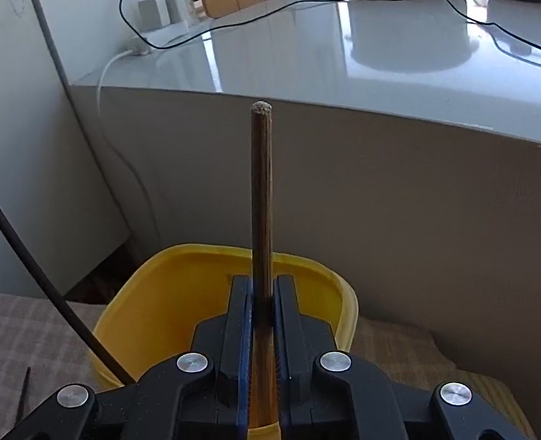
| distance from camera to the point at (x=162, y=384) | 7.4 centimeters |
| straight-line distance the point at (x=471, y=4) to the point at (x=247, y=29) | 37.4 centimeters |
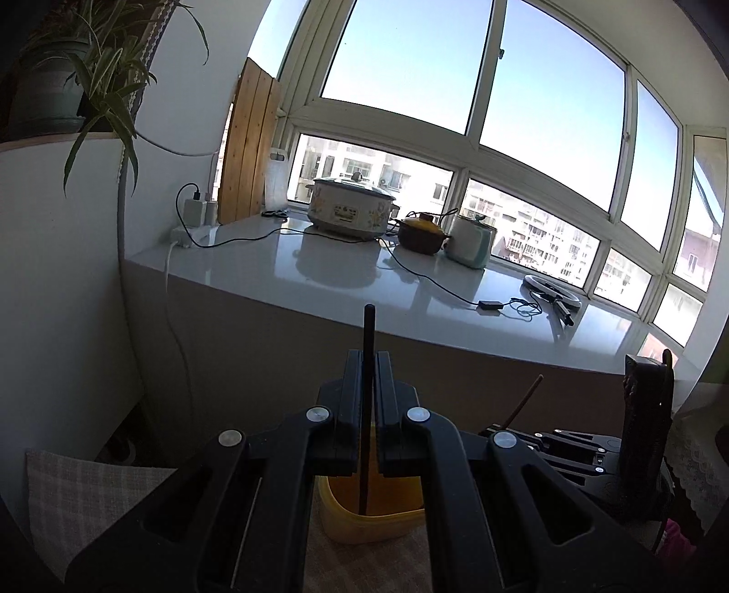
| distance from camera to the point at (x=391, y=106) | 90.6 centimeters |
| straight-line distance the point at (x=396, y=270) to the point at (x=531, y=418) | 43.8 centimeters |
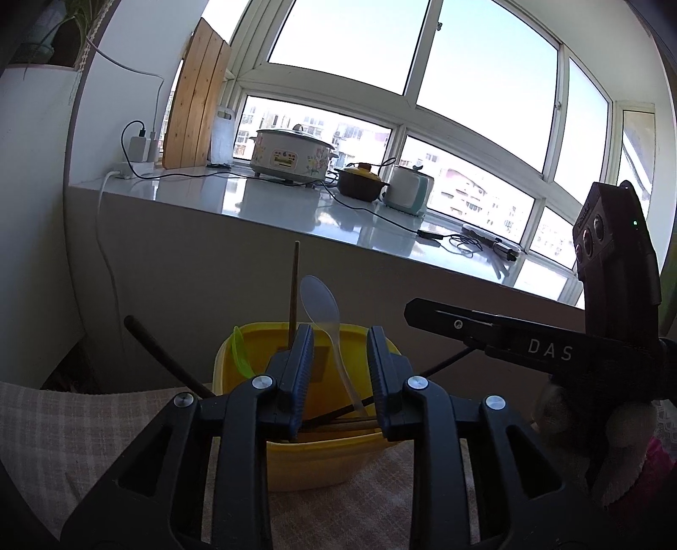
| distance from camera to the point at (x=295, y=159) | 70.2 centimeters |
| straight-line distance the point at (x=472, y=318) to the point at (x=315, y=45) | 116.2 centimeters |
